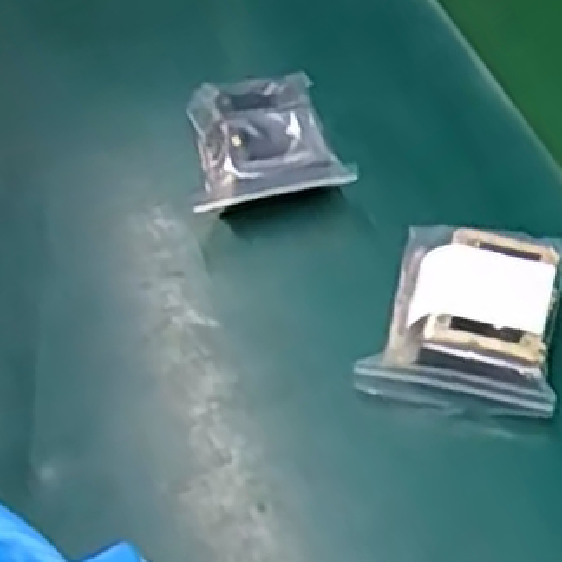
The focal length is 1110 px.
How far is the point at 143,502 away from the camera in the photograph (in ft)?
1.619

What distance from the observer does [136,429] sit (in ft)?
1.740

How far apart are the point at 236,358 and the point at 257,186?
0.110 metres

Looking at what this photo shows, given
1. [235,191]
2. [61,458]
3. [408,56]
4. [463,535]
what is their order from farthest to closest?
[408,56] → [235,191] → [61,458] → [463,535]

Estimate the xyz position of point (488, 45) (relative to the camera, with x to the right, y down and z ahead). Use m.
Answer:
(0.332, -0.375, 1.814)

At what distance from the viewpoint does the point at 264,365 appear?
1.770 feet

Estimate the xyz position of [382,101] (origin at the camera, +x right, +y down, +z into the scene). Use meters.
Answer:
(0.063, -0.111, 0.701)

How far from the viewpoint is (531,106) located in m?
1.723

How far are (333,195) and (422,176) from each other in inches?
2.41

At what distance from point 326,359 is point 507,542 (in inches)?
4.82

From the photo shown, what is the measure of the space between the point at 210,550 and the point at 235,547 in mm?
11

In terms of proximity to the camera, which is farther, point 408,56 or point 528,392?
point 408,56

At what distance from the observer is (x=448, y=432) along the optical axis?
0.503m

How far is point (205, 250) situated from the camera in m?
0.616

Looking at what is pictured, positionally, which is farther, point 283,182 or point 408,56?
point 408,56

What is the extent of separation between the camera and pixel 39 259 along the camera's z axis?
0.634 meters

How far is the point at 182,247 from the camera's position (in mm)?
616

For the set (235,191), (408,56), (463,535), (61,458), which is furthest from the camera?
(408,56)

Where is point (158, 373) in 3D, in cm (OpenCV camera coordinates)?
(-6.1, 4.6, 55.2)

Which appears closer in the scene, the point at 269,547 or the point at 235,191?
the point at 269,547

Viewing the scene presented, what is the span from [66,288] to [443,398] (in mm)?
216

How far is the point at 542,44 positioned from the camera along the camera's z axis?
1691mm

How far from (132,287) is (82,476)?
12.2 cm
